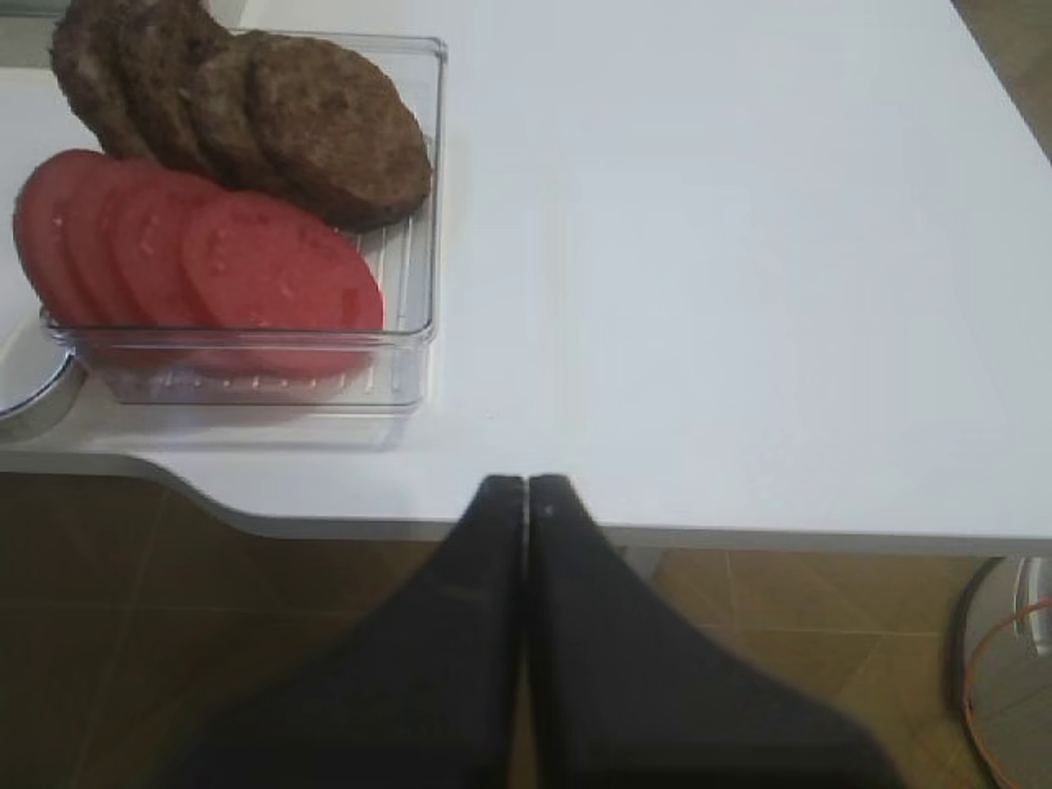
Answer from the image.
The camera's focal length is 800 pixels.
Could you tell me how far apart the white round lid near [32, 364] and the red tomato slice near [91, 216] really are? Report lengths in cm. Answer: 7.5
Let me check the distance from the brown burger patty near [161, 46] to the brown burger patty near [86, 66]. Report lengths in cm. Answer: 3.4
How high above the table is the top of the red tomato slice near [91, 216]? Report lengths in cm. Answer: 6.6
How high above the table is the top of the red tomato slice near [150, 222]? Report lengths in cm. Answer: 6.0
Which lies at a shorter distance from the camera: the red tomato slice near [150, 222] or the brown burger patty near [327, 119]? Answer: red tomato slice
